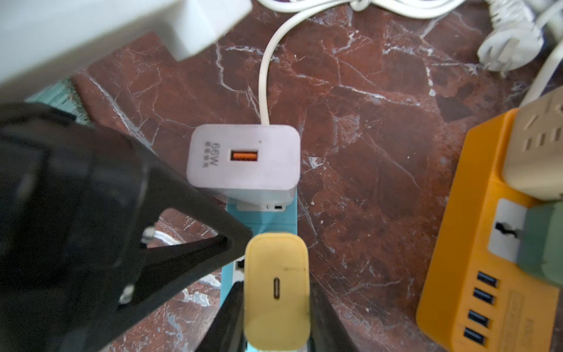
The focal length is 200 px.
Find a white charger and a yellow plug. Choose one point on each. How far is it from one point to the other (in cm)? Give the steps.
White charger: pixel (243, 159), depth ≈ 8.9 cm
Yellow plug: pixel (276, 257), depth ≈ 8.5 cm
Offset across the image ≈ 4.2 cm
Depth offset = 8.9 - 8.5 = 0.4 cm
Straight-line distance = sqrt(offset across the image^2 + depth offset^2) = sqrt(4.2^2 + 0.4^2) = 4.2 cm
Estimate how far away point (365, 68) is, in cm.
18.4
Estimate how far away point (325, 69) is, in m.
0.187
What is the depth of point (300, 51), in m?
0.192
